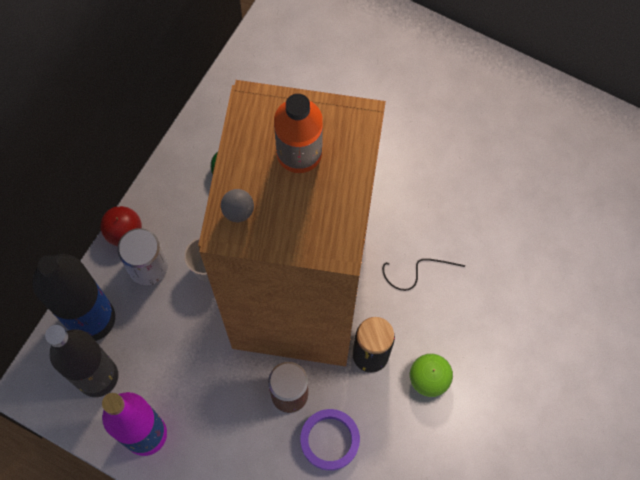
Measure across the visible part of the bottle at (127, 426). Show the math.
Physical size ≈ 7.2 cm
Edges: (115, 439), (149, 405)
Apparent size = √((149 - 115)² + (439 - 405)²) = 48 px
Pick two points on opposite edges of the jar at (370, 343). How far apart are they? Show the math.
Physical size ≈ 6.3 cm
Edges: (355, 340), (391, 349)
Apparent size = √((391 - 355)² + (349 - 340)²) = 37 px
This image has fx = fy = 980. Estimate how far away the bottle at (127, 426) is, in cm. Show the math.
Distance = focal length · physical size / apparent size = 980 · 7.2 / 48 = 147.0 cm
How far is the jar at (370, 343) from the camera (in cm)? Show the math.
Distance = focal length · physical size / apparent size = 980 · 6.3 / 37 = 166.9 cm
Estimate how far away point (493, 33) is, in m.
1.963
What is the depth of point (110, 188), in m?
2.237
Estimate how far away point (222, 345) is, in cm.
176.4
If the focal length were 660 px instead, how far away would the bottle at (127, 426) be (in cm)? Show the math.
Distance = focal length · physical size / apparent size = 660 · 7.2 / 48 = 99.0 cm
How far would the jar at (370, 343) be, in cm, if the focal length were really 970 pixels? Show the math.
Distance = focal length · physical size / apparent size = 970 · 6.3 / 37 = 165.2 cm
